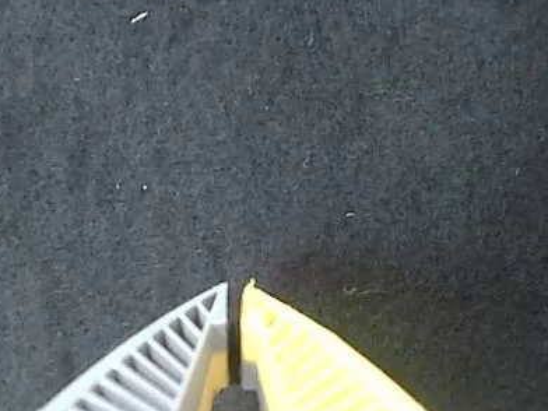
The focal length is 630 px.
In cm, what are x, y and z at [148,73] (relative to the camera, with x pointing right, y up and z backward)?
(-3.2, 3.4, -16.5)

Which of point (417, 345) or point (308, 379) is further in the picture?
point (417, 345)

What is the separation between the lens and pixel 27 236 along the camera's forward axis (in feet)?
0.53

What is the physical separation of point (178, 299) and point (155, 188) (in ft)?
0.09

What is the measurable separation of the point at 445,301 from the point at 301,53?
71 mm

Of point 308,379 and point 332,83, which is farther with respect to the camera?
point 332,83

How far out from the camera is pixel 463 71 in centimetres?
15.2

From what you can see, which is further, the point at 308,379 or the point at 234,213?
the point at 234,213

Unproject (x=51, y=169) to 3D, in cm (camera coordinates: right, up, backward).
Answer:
(-5.8, 0.9, -16.4)

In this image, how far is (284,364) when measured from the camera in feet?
0.36

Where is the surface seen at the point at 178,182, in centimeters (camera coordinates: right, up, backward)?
(-2.4, 0.6, -15.8)

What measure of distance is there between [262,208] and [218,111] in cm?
2.8

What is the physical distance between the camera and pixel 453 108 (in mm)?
151

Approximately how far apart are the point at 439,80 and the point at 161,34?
7.2 cm

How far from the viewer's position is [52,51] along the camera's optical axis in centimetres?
17.2

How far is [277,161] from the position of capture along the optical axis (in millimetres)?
156

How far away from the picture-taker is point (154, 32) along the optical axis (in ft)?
0.55

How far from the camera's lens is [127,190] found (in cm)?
16.0

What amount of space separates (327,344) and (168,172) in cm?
6.9

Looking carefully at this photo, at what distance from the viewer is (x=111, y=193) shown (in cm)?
16.0
